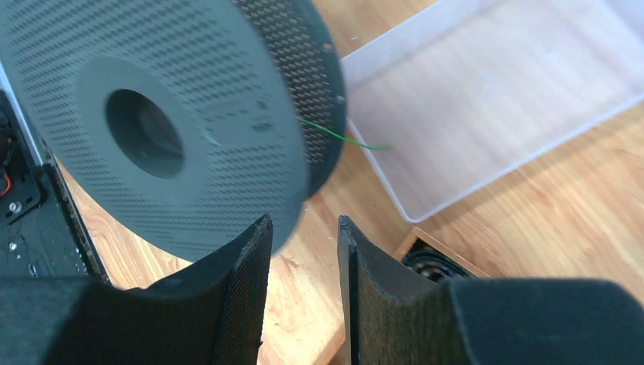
1. Figure out the distance from the fingertips to the black perforated plastic spool at (287, 22). Answer in inches. Just the number.
4.3
2. how far is the perforated flange at (115, 64) away from the gripper tips
Answer in inches. Just the number.
4.7
3. Moving forward 20 in along where it's aimed, does the hand stay short of the translucent white tray at (495, 75)? True or false?
False.
4. Left or right: which way must the jaws travel to line up with the translucent white tray at (495, 75)?
right
